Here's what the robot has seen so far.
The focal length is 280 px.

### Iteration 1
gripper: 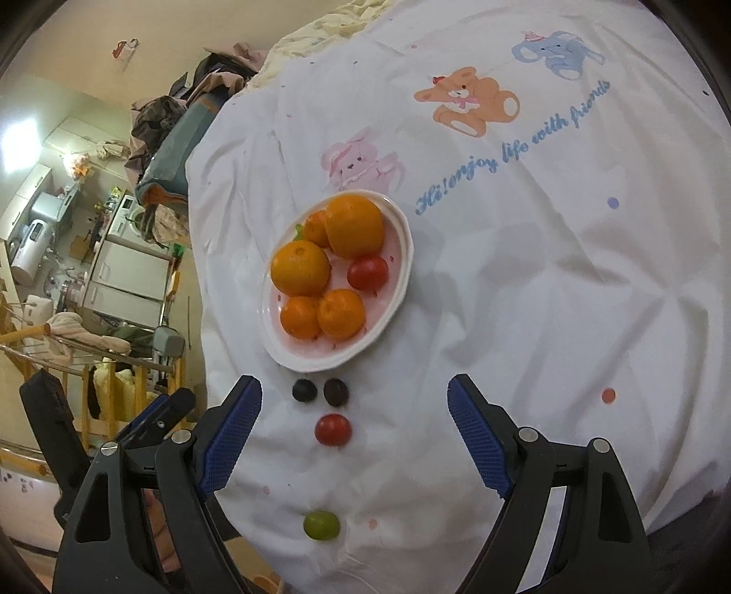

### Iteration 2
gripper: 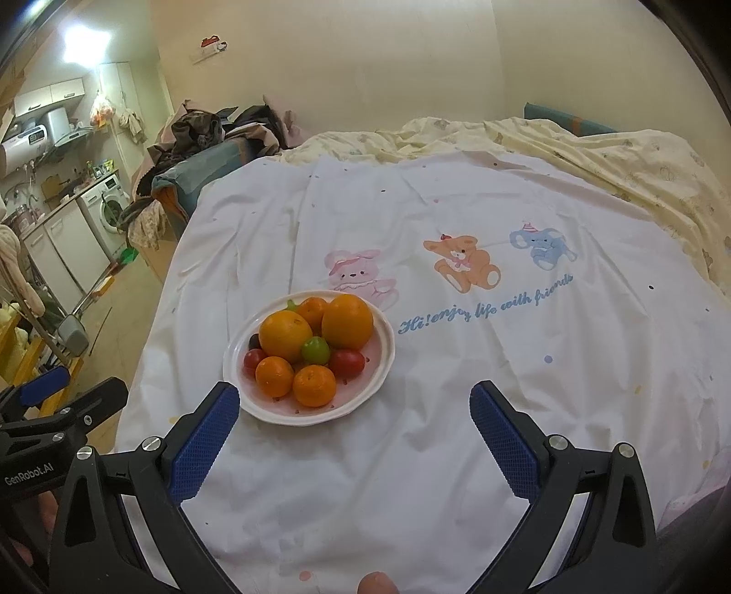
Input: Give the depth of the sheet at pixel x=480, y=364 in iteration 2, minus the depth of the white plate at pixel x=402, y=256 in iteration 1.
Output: 1.5in
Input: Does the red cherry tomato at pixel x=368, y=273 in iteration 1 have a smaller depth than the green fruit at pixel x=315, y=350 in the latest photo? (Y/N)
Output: Y
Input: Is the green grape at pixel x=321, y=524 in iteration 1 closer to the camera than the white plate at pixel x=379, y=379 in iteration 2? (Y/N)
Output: Y
